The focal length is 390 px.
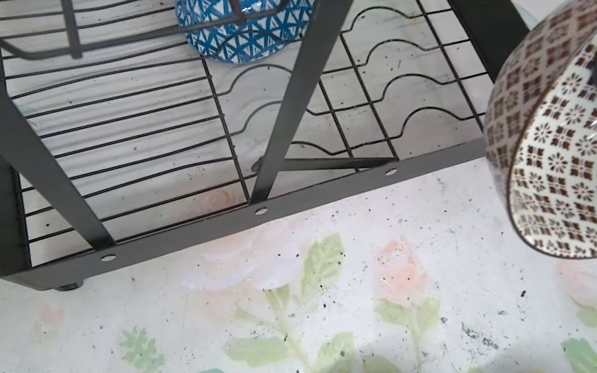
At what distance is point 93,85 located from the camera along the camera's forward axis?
1.021ft

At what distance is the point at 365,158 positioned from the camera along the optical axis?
1.122 feet

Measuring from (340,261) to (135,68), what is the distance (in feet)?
0.751

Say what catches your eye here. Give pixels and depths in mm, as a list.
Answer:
- rack [2, 193]: 234 mm

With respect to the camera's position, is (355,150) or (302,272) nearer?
(302,272)

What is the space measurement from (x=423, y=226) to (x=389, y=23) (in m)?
0.197

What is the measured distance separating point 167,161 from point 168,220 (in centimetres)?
4.6

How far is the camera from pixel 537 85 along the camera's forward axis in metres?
0.151

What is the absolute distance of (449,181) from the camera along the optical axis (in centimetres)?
35.2

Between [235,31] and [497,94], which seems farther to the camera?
[235,31]

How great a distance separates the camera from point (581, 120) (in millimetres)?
205

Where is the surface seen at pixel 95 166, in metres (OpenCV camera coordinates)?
(-0.159, -0.014, 0.291)

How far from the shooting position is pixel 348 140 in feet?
1.128

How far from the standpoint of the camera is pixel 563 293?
1.102 feet

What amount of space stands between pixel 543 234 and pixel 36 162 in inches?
8.78

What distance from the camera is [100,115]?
30.5cm

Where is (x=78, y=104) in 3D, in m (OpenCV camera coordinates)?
(-0.179, -0.062, 0.304)

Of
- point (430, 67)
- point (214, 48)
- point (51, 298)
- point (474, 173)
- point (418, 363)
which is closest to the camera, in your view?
point (51, 298)
